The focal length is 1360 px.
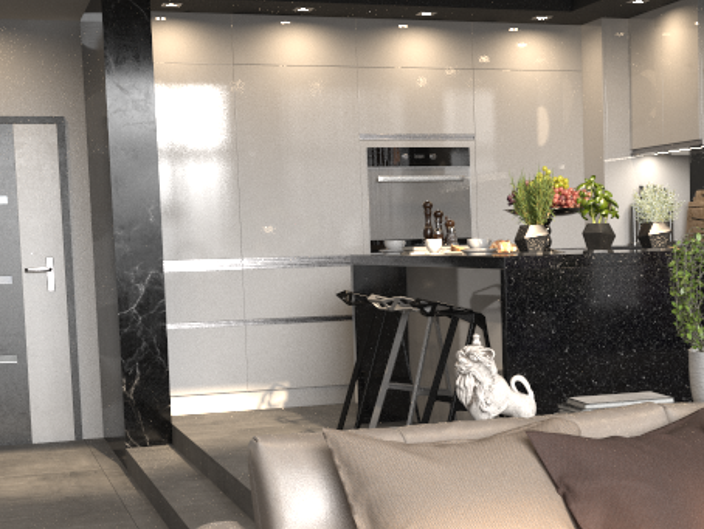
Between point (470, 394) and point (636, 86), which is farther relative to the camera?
point (636, 86)

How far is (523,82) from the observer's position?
8546 millimetres

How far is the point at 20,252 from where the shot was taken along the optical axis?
8794mm

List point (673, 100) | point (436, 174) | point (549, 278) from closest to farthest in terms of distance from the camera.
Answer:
point (549, 278)
point (673, 100)
point (436, 174)

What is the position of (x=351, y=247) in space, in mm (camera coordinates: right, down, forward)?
(2, -97, 8265)

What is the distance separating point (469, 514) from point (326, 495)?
34cm

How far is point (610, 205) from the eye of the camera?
542 centimetres

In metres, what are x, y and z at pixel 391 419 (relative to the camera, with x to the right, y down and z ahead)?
(0.22, 0.84, 7.34)

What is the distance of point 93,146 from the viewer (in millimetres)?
8466

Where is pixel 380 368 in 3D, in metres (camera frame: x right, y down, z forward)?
(0.16, 0.56, 7.33)

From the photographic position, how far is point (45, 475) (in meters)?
7.53

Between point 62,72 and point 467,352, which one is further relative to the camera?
point 62,72

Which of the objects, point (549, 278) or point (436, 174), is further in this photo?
point (436, 174)

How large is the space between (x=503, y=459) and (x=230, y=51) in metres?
5.63

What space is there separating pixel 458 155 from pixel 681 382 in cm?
334

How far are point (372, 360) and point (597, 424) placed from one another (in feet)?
11.8

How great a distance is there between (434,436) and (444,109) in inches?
221

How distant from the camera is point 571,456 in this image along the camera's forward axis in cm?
278

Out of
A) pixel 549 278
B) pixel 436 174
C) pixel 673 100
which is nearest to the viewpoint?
pixel 549 278

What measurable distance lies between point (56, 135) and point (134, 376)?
6.55 ft

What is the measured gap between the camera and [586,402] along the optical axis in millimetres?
3445

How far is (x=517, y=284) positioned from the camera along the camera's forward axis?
5168 millimetres

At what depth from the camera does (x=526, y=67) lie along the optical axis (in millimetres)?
8554
